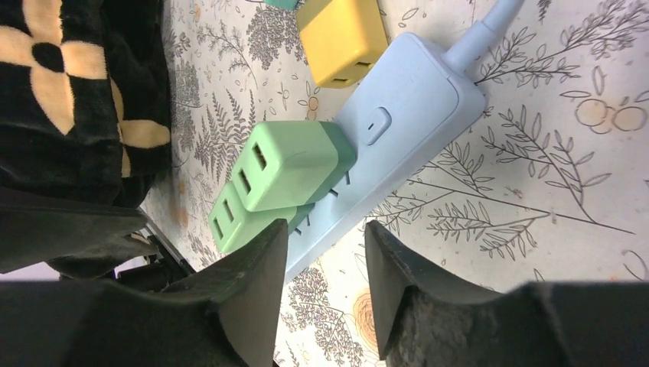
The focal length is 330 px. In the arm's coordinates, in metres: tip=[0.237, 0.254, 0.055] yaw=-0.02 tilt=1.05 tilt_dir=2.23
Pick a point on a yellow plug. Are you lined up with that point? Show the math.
Yellow plug: at (344, 38)
Spot straight below the gripper: (393, 211)
Gap right in the image ≈ -0.011 m
Gap up in the image ≈ 0.088 m
Image right, in the arm's axes = (cos(yaw), sin(yaw)) = (cos(-0.02), sin(-0.02)) = (1.000, -0.020)
Image up, in the arm's axes = (-sin(yaw), cos(yaw)) = (0.020, 1.000)
Move = gap right · image right + gap up · image up = -0.011 · (1.000, -0.020) + 0.088 · (0.020, 1.000) = (-0.009, 0.088) m
Target = tip + move = (0.237, 0.254) + (-0.009, 0.088) = (0.228, 0.342) m
Distance to move = √((-0.009)² + 0.088²) = 0.088 m
Lined up (within 0.02 m)? 0.088 ≥ 0.02, so no
